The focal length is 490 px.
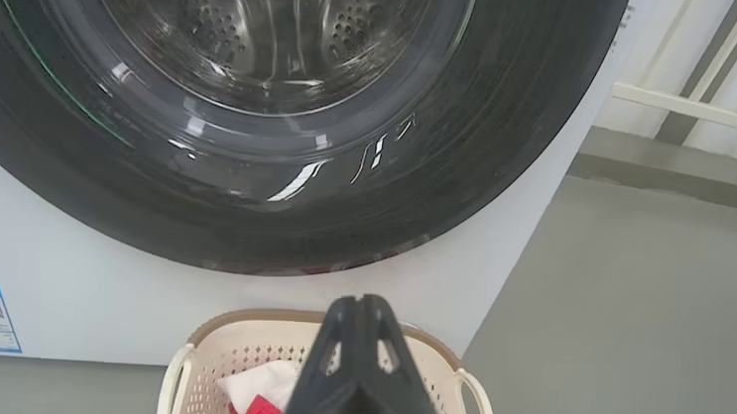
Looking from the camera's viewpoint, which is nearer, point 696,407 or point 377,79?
point 377,79

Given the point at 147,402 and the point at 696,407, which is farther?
the point at 696,407

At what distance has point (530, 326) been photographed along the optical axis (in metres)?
0.85

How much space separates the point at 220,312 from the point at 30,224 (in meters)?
0.20

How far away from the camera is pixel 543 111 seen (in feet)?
1.24

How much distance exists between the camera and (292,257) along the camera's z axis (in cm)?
43.7

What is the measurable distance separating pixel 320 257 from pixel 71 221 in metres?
0.23

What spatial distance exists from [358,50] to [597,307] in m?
0.79

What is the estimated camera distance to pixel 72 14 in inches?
14.03

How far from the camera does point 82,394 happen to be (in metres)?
0.49

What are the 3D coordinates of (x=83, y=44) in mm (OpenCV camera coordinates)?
(-213, -123, 368)

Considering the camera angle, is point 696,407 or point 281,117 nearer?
point 281,117

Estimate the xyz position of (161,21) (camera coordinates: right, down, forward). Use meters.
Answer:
(-0.163, -0.147, 0.393)

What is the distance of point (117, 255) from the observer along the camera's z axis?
1.474ft

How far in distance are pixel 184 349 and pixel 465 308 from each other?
30.5 cm

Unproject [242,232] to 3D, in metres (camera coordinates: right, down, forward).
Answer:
(-0.111, 0.023, 0.427)

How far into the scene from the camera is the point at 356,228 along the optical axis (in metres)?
0.43

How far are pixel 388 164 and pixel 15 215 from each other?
335 millimetres

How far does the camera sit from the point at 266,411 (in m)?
0.44

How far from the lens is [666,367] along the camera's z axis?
0.88 m

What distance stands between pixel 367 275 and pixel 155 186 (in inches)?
8.99
